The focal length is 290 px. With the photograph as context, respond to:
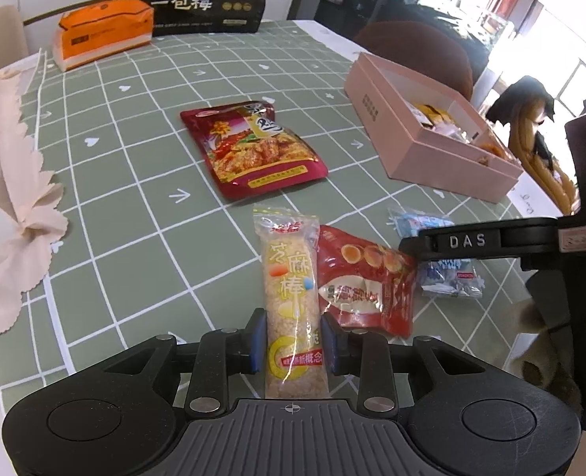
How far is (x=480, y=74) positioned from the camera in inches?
58.30

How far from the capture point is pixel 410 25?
87.9cm

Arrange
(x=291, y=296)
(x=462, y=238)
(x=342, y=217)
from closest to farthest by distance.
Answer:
(x=291, y=296)
(x=462, y=238)
(x=342, y=217)

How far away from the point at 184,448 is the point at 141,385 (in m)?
0.03

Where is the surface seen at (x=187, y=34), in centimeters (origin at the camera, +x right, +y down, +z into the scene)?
(-19.3, -37.8, 42.4)

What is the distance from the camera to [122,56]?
0.32 meters

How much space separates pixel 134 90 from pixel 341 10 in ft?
7.27

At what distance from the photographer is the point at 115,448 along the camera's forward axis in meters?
0.04

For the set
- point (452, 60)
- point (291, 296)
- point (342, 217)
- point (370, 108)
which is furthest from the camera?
point (452, 60)

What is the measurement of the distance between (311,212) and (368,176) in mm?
89

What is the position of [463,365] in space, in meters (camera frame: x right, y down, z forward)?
(0.052, 0.038, 0.073)

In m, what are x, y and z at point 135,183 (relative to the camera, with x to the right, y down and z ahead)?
(-0.121, -0.043, 0.203)

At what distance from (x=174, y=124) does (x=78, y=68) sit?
238mm

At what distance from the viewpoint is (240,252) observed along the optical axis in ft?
0.64

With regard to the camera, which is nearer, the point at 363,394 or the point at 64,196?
the point at 363,394

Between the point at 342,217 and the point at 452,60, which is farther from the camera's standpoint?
the point at 452,60

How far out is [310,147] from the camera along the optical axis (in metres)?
0.27

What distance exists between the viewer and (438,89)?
396mm

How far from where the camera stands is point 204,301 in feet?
0.55

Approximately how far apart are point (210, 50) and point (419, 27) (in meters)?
0.96

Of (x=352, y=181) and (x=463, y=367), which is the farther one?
(x=352, y=181)

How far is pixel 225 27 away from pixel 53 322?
21.94 inches

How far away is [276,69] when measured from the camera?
0.38m
